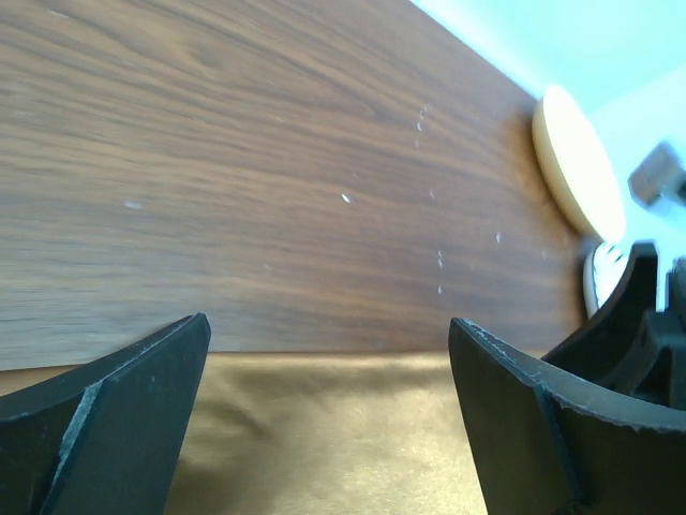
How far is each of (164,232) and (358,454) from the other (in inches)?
4.83

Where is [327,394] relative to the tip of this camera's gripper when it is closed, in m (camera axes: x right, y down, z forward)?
(-0.002, 0.034, 0.033)

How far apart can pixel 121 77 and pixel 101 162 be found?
4.0 cm

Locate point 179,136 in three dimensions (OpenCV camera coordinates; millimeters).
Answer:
(-71, -51, 172)

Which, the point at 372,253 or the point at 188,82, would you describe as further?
the point at 372,253

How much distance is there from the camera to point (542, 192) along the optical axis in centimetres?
44.5

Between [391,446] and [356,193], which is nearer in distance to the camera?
[391,446]

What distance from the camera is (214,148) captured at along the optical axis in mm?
182

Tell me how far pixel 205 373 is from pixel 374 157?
16.6 centimetres

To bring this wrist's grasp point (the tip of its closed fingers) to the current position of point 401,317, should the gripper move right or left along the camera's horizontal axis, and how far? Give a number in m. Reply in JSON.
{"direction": "right", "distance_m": 0.036}

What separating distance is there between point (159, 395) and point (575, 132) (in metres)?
0.581

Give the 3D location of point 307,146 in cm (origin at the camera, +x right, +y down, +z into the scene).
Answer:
(-2.3, -6.1, 22.1)

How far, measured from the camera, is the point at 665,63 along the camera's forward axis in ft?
1.890

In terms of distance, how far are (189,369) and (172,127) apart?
0.328ft

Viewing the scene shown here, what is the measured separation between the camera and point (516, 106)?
0.475 metres

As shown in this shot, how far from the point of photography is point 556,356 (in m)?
0.262

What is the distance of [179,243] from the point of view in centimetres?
15.8

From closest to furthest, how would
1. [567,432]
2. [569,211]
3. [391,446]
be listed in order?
[567,432]
[391,446]
[569,211]

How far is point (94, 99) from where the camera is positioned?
153 millimetres

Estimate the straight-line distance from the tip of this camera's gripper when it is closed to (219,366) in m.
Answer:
0.043

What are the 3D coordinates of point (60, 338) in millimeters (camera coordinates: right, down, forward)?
(-87, 23, 124)

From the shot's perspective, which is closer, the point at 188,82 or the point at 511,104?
the point at 188,82

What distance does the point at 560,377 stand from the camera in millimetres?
94

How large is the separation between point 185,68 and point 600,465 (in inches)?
7.94

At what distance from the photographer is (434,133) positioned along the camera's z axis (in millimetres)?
322

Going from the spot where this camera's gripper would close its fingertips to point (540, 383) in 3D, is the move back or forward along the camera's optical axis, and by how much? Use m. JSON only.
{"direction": "back", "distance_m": 0.059}

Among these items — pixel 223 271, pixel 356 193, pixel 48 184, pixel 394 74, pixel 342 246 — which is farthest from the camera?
pixel 394 74
